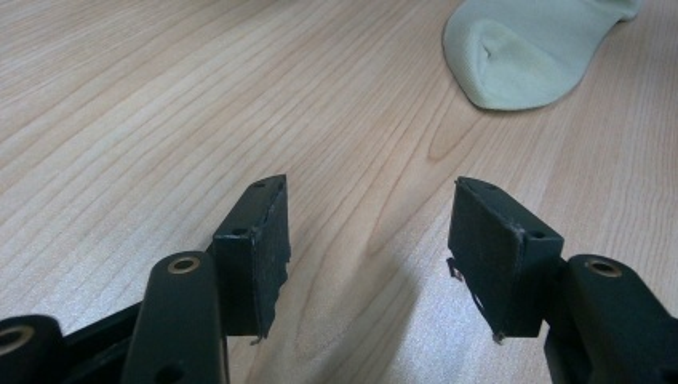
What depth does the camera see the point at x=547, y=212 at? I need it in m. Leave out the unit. 0.14
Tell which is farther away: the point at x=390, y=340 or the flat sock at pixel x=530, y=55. flat sock at pixel x=530, y=55
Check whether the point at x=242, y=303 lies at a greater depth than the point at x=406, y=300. Nope
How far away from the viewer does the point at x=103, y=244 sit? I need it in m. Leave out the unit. 0.10
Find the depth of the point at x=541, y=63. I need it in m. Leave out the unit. 0.18
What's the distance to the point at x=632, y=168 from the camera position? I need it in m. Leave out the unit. 0.16
